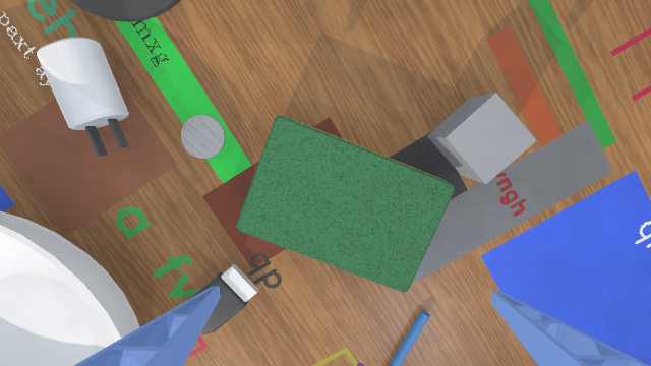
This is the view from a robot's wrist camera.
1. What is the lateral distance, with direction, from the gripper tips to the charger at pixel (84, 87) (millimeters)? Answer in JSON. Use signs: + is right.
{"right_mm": -130}
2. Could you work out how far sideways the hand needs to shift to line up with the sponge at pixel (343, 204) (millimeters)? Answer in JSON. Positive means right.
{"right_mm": -3}
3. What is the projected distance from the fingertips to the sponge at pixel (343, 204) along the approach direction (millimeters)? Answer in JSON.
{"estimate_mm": 44}
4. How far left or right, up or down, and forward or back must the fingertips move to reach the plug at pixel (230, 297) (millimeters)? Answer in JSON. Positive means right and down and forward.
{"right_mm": -68, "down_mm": 34, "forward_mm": 59}
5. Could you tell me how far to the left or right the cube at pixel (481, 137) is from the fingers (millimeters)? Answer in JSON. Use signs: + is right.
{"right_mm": 62}
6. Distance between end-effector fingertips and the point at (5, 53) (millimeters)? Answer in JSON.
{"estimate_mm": 226}
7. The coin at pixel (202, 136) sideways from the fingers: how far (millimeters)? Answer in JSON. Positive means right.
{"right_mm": -81}
